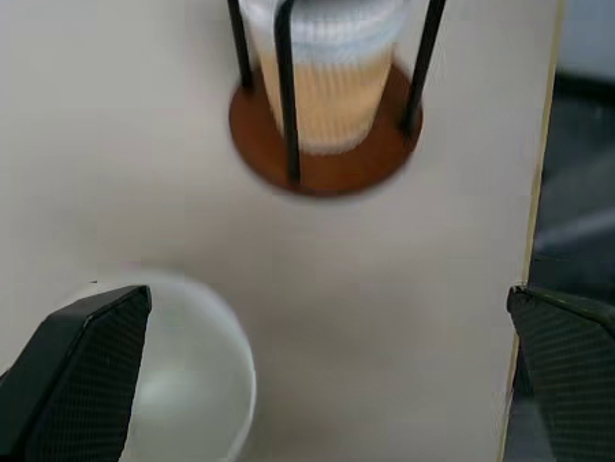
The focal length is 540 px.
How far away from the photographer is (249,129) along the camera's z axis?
11.66 inches

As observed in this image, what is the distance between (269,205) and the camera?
0.940ft

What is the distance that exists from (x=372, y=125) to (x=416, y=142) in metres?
0.025

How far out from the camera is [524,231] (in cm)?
28.0

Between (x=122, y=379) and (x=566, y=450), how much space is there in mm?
73

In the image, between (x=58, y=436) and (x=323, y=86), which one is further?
(x=323, y=86)

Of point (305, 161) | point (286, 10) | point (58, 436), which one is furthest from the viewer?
point (305, 161)

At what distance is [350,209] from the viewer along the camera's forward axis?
0.285 metres

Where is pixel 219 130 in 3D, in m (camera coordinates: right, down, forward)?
(-0.050, -0.057, 0.306)

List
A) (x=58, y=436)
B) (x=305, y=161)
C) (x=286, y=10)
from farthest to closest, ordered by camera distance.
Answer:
(x=305, y=161) > (x=286, y=10) > (x=58, y=436)

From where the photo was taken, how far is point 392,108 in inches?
11.82

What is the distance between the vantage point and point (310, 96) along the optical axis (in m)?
0.243

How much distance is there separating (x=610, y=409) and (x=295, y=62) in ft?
0.592

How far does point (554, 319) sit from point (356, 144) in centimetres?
20.7

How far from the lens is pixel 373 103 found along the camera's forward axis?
0.886ft

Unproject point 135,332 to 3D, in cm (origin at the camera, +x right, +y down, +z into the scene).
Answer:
(-3.1, 1.9, 9.6)

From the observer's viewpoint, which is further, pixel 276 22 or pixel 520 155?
pixel 520 155

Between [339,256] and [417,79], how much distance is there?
0.302 ft

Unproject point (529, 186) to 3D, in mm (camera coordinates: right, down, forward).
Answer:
(116, -23, 291)

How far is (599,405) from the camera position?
0.078 m

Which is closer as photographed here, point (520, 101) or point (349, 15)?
point (349, 15)

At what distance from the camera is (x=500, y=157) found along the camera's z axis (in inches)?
11.70
